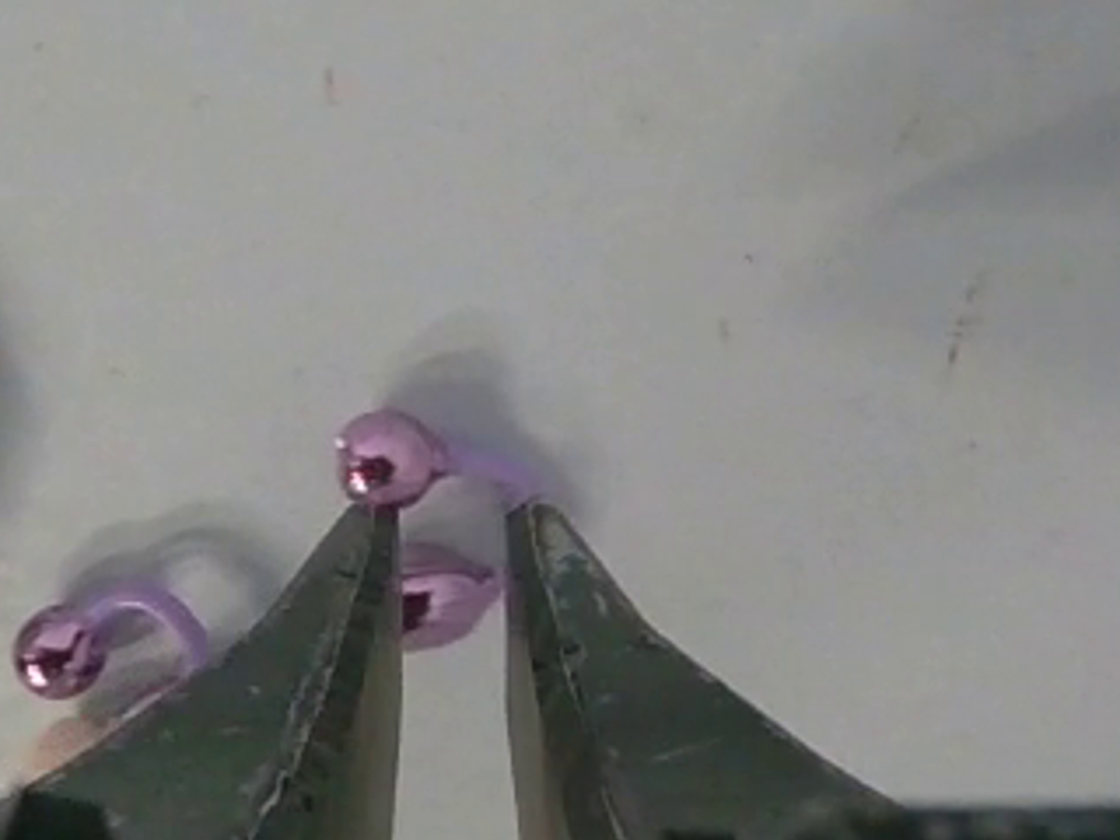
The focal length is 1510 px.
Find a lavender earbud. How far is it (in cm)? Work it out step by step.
Location: (397, 456)
Edge pixels: (337, 460), (509, 460)
Size in pixels = 509 - 337 = 172 px
True size ~ 2.2 cm
Distance = focal length * true size / size in pixels = 1510 * 2.2 / 172 = 19.3 cm
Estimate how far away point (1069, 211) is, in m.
0.17
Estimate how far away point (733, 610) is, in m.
0.20
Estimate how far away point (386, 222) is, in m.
0.18
